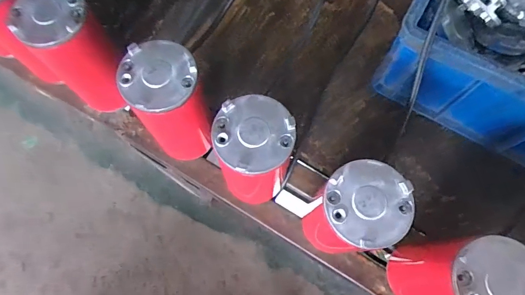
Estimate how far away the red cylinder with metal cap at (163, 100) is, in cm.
41.1
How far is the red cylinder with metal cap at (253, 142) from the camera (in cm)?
39.6
